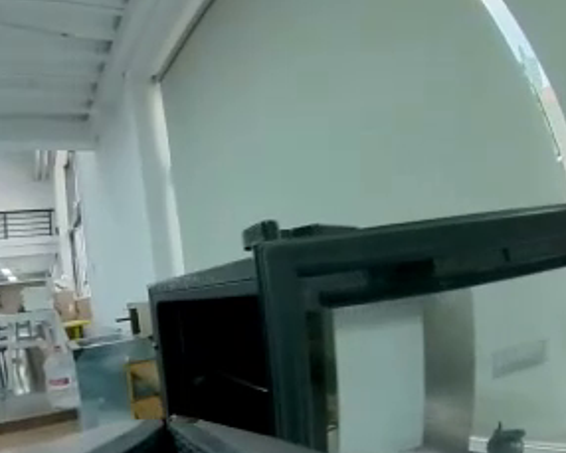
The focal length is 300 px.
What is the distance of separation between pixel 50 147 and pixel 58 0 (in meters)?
1.592

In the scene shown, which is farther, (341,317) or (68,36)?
(68,36)

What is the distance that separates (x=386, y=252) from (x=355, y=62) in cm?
107.5

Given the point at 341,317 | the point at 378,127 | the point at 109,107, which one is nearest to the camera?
the point at 341,317

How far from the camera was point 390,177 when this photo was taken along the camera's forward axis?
995 millimetres

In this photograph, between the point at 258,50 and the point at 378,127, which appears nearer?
the point at 378,127

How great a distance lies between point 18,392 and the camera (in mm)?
1844

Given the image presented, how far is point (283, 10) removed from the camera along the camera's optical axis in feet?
4.089

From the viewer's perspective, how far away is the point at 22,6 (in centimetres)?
126.0

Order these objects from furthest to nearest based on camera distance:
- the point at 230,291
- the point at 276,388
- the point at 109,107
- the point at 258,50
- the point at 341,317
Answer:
the point at 109,107
the point at 258,50
the point at 230,291
the point at 341,317
the point at 276,388

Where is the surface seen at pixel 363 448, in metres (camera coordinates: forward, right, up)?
(0.189, 0.068, -0.151)

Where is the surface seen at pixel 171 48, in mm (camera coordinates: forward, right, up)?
(1864, -687, 1276)

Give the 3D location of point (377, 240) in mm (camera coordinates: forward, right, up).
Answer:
(177, 53, -7)

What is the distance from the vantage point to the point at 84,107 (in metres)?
2.495

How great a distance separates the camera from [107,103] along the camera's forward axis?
91.95 inches

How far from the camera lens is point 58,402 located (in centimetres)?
172.1

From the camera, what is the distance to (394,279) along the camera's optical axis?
7.32 inches

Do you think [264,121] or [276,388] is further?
[264,121]

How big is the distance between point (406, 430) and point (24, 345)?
329.1cm

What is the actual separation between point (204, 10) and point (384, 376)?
2.105m

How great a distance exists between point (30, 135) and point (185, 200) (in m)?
1.992

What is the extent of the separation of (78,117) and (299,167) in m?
2.714

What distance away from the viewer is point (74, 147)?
259.5cm
